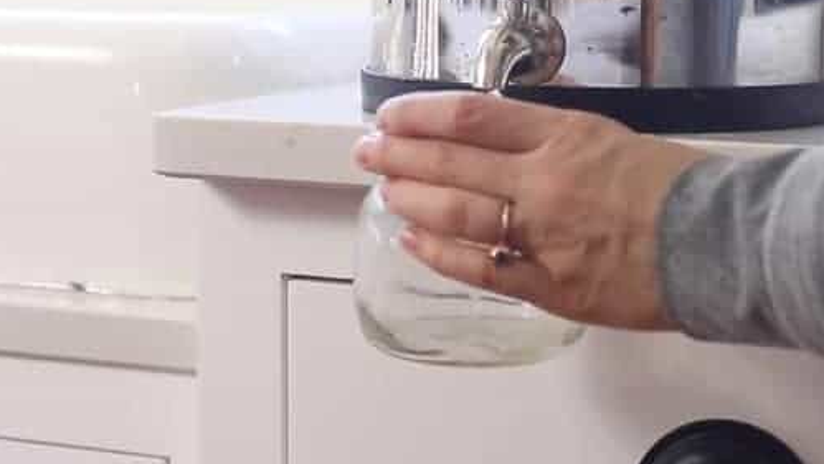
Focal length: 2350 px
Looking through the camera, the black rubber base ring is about 111cm away.
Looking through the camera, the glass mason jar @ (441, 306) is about 102cm away.
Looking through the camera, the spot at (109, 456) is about 125cm away.
